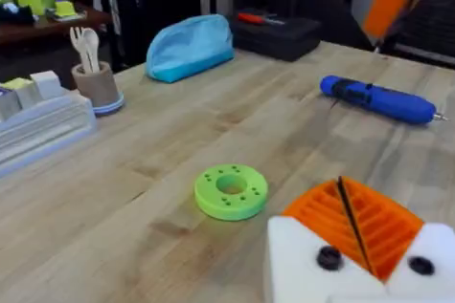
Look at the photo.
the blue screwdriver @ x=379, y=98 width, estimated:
1.8 inches
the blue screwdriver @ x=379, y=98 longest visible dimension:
9.1 inches
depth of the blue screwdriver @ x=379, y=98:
23.7 inches
